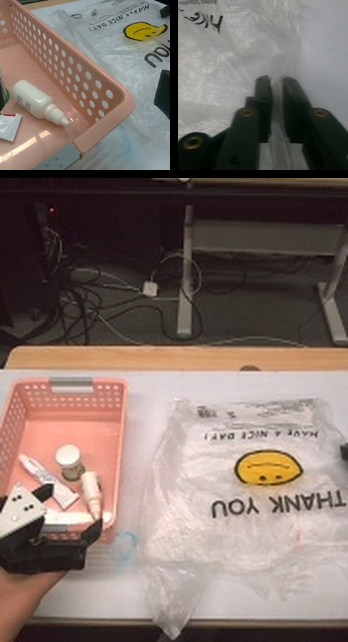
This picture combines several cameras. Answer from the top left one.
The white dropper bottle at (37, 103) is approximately 3.0 cm in width.
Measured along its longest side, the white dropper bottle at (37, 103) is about 8.3 cm.
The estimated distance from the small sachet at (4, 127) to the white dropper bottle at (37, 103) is 4.7 cm.
